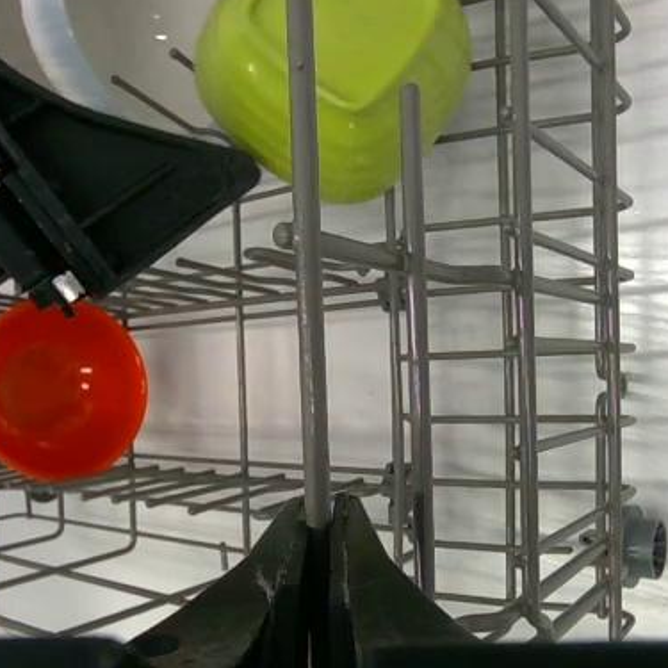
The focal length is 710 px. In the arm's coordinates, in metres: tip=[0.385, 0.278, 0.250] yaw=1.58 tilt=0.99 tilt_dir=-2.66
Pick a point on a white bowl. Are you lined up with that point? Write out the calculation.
White bowl: at (93, 34)
Going straight down, the gripper lands at: (600, 446)
Gap right in the image ≈ -0.184 m
Gap up in the image ≈ 0.186 m
Image right, in the arm's axes = (cos(yaw), sin(yaw)) = (cos(1.58), sin(1.58)) = (-0.009, 1.000)
Image up, in the arm's axes = (-sin(yaw), cos(yaw)) = (-1.000, -0.009)
Move = gap right * image right + gap up * image up = -0.184 * (-0.009, 1.000) + 0.186 * (-1.000, -0.009) = (-0.184, -0.186) m
Target = tip + move = (0.385, 0.278) + (-0.184, -0.186) = (0.201, 0.092) m
Length of the move = sqrt((-0.184)^2 + (-0.186)^2) = 0.262 m
Lined up (within 0.02 m)? 0.262 >= 0.02, so no
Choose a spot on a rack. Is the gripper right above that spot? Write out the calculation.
Rack: at (212, 515)
Going straight down, the gripper lands at: (600, 446)
Gap right in the image ≈ -0.254 m
Gap up in the image ≈ -0.054 m
Image right, in the arm's axes = (cos(yaw), sin(yaw)) = (cos(1.58), sin(1.58)) = (-0.009, 1.000)
Image up, in the arm's axes = (-sin(yaw), cos(yaw)) = (-1.000, -0.009)
Move = gap right * image right + gap up * image up = -0.254 * (-0.009, 1.000) + (-0.054) * (-1.000, -0.009) = (0.056, -0.254) m
Target = tip + move = (0.385, 0.278) + (0.056, -0.254) = (0.441, 0.024) m
Length of the move = sqrt(0.056^2 + (-0.254)^2) = 0.260 m
Lined up (within 0.02 m)? 0.260 >= 0.02, so no
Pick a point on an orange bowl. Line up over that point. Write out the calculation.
Orange bowl: at (54, 382)
Going straight down, the gripper lands at: (600, 446)
Gap right in the image ≈ -0.308 m
Gap up in the image ≈ 0.035 m
Image right, in the arm's axes = (cos(yaw), sin(yaw)) = (cos(1.58), sin(1.58)) = (-0.009, 1.000)
Image up, in the arm's axes = (-sin(yaw), cos(yaw)) = (-1.000, -0.009)
Move = gap right * image right + gap up * image up = -0.308 * (-0.009, 1.000) + 0.035 * (-1.000, -0.009) = (-0.032, -0.308) m
Target = tip + move = (0.385, 0.278) + (-0.032, -0.308) = (0.353, -0.030) m
Length of the move = sqrt((-0.032)^2 + (-0.308)^2) = 0.310 m
Already lined up (within 0.02 m)? 0.310 >= 0.02, so no
